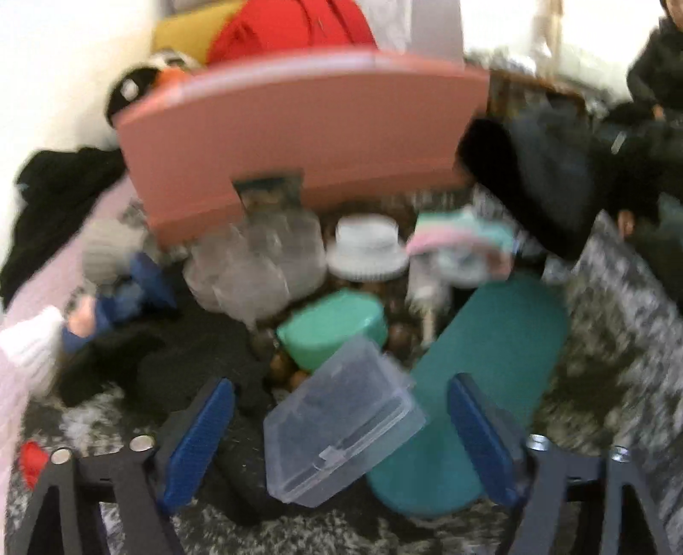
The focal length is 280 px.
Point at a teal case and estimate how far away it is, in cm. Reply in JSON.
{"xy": [311, 336], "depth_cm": 14.9}
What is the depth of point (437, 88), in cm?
19.4
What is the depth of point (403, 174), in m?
0.25
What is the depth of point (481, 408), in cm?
7.8
